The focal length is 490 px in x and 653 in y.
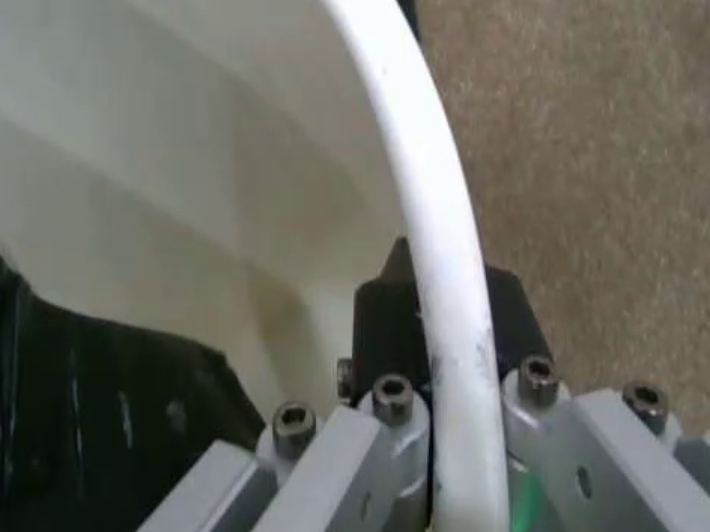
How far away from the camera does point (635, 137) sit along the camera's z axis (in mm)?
327

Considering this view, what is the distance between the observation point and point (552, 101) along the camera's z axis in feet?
1.147

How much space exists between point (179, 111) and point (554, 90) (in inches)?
10.83

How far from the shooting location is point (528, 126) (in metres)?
0.351

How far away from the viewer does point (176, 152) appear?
19.3cm

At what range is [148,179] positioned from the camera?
0.658 ft

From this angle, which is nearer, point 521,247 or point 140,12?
point 140,12

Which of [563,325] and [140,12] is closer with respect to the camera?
[140,12]

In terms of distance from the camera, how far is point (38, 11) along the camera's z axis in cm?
16.5

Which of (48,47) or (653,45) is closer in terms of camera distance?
(48,47)

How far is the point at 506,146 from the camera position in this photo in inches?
13.92

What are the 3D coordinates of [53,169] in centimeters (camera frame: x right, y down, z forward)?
(-11.8, -2.8, 19.3)

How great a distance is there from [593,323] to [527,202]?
0.076 meters

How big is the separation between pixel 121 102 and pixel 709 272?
1.095ft

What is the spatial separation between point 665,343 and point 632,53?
6.13 inches

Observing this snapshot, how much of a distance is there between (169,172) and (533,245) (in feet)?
0.788

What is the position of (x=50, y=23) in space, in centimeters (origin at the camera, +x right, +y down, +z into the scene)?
(-10.4, -6.2, 16.8)

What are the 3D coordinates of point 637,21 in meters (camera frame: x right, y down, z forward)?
(0.203, -0.132, 0.342)

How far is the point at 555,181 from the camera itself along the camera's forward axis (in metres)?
0.338

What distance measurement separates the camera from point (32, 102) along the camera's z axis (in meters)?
0.180

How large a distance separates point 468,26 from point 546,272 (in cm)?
16.1
